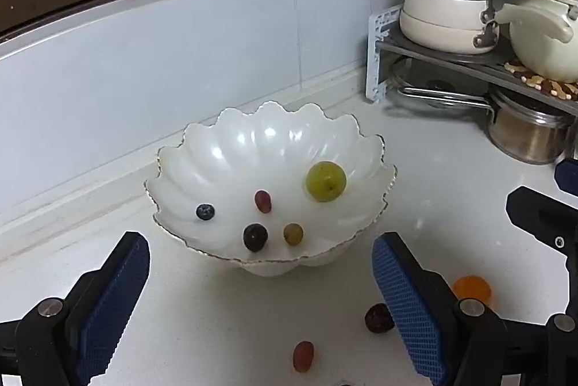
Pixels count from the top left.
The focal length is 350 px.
Query: Given the location of the red grape seen at [263, 201], what camera-frame translation (left/right, up/down, forward/back) would bring the small yellow-green grape seen at [293, 233] to it?
[1] left 3.2 cm, then down 2.6 cm, then forward 5.0 cm
[2] right 3.2 cm, then up 2.6 cm, then forward 5.0 cm
[3] right 3.2 cm, then down 2.6 cm, then forward 5.0 cm
[4] left 3.2 cm, then up 2.6 cm, then forward 5.0 cm
Result: [4] left 3.2 cm, then up 2.6 cm, then forward 5.0 cm
Query: the move from the large green grape seen at [326, 181] to the small yellow-green grape seen at [293, 233] in camera left/right, up/down, forward/back?
[1] left 4.1 cm, then up 5.1 cm, then back 3.7 cm
[2] left 4.1 cm, then down 5.1 cm, then back 3.7 cm
[3] right 4.1 cm, then up 5.1 cm, then back 3.7 cm
[4] right 4.1 cm, then down 5.1 cm, then back 3.7 cm
Result: [2] left 4.1 cm, then down 5.1 cm, then back 3.7 cm
Query: which way does the large green grape seen at [326, 181] need to move to get to the scalloped white bowl seen at [219, 155]? left or right?
[1] left
[2] right
Result: [1] left
Query: Where is the scalloped white bowl seen at [219, 155] vertically in the frame compared to the dark grape seen at [254, 237], up or down?
[1] down
[2] up
Result: [2] up
Query: At a 11 cm opening, is the large green grape seen at [326, 181] too wide for the gripper fingers?
[1] Yes
[2] No
Result: [2] No
